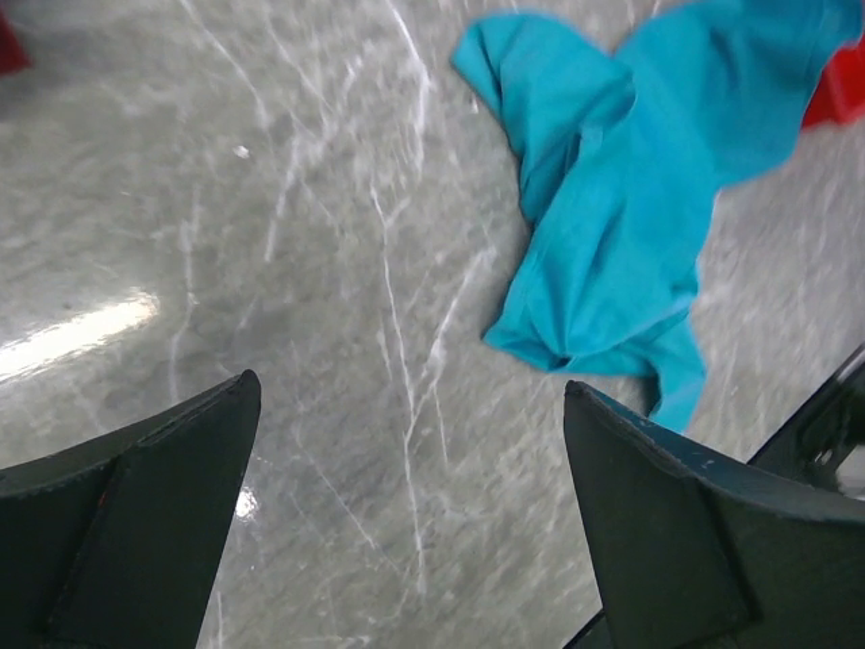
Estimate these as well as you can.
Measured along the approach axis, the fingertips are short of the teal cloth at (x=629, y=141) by 28.9 cm.
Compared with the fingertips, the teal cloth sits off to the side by 15.5 cm right.
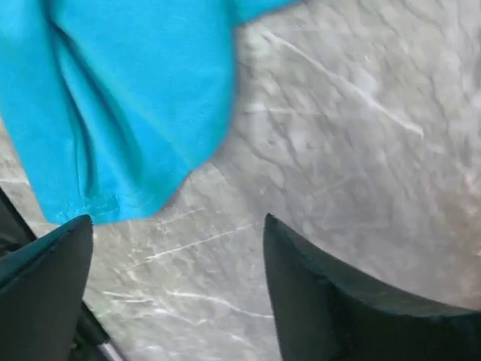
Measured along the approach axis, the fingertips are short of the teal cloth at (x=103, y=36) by 9.4 cm.
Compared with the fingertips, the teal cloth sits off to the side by 3.8 cm left.
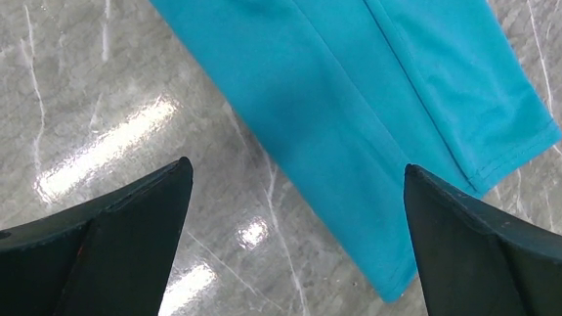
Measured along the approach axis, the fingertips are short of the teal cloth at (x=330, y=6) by 18.3 cm.
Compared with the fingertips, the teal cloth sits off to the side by 1.9 cm right.
